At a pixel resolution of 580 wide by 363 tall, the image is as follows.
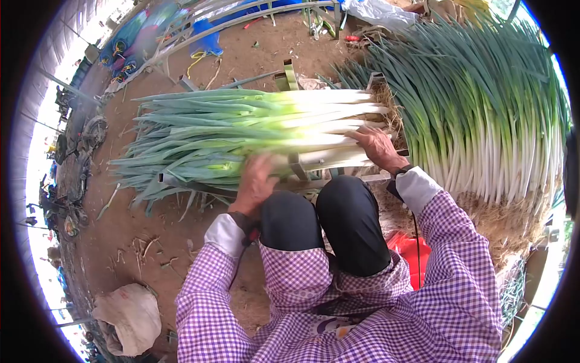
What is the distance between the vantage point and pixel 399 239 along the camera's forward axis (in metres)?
0.725

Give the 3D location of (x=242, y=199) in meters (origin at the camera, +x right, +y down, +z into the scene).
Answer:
(-0.121, 0.056, 0.408)

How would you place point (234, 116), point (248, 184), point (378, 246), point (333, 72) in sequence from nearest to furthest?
point (378, 246), point (248, 184), point (234, 116), point (333, 72)

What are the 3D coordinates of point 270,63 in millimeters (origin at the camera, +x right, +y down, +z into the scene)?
(-157, -709, 1021)

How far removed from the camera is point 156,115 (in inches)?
20.13

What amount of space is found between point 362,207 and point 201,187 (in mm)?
508

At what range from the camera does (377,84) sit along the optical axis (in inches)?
20.66

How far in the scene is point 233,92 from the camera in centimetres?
50.1

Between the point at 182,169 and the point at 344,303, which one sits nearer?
the point at 344,303

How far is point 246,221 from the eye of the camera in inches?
15.35

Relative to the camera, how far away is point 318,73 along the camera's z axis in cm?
92.0

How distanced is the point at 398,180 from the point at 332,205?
165 mm

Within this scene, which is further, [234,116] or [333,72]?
[333,72]

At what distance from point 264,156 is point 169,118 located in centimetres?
38.4

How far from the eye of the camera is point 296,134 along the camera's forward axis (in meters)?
0.503

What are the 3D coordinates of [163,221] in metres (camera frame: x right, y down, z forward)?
(-0.814, 0.285, 0.909)

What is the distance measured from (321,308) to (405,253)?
0.616m

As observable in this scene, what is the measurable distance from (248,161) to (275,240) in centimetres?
22.9

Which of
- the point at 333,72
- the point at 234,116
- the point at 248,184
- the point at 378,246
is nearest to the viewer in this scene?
the point at 378,246

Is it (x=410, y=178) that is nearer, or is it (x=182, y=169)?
(x=410, y=178)

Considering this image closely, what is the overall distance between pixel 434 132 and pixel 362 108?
1.454ft

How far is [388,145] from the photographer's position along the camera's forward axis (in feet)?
1.370

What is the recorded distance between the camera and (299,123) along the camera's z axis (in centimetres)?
50.8
